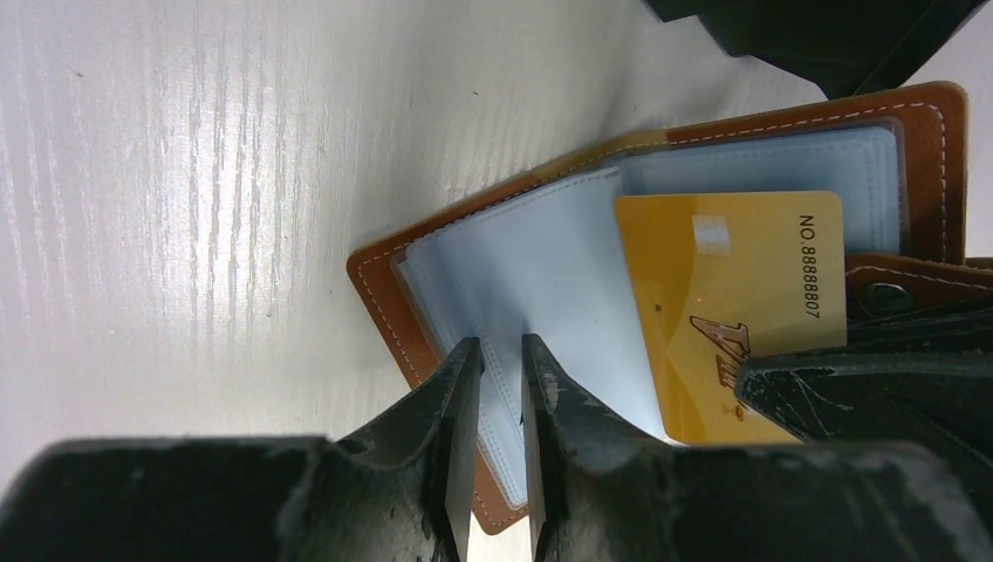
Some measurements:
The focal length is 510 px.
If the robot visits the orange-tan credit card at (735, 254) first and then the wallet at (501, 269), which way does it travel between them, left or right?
Left
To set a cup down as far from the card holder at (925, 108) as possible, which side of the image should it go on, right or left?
Left
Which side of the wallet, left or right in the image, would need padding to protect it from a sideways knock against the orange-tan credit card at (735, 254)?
Right
